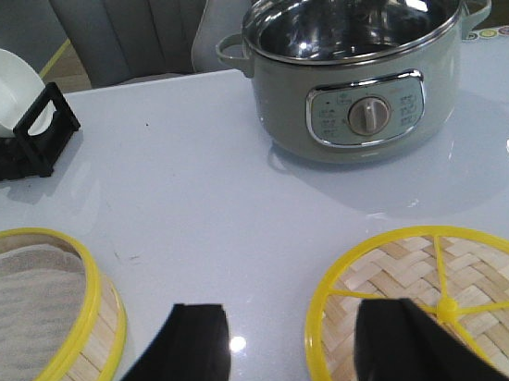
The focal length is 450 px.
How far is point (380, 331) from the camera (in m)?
0.097
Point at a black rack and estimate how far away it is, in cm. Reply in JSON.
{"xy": [19, 156], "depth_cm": 62.4}
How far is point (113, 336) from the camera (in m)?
0.401
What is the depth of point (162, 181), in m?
0.584
